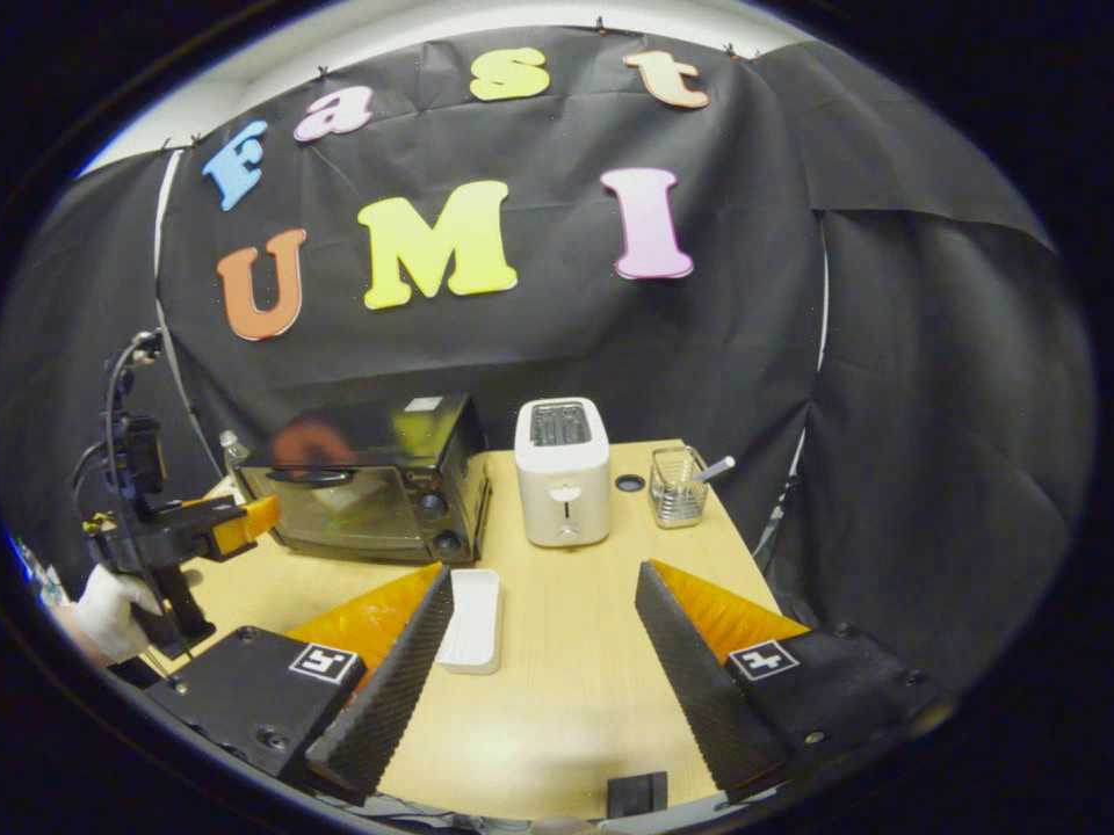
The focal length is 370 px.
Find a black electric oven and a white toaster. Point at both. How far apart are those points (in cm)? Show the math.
Black electric oven: pixel (370, 493), depth ~ 43.2 cm
White toaster: pixel (563, 470), depth ~ 46.2 cm
Difference across the image ~ 24.7 cm
Depth difference = 46.2 - 43.2 = 3.0 cm
Straight-line distance = sqrt(difference across the image**2 + depth difference**2) = sqrt(24.7**2 + 3.0**2) = 24.9 cm
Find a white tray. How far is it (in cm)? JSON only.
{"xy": [470, 603], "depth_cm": 42.1}
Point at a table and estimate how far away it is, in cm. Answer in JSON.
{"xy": [584, 684], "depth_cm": 30.5}
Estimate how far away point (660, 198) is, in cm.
60.5
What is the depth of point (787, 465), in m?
0.858
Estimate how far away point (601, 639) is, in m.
0.362
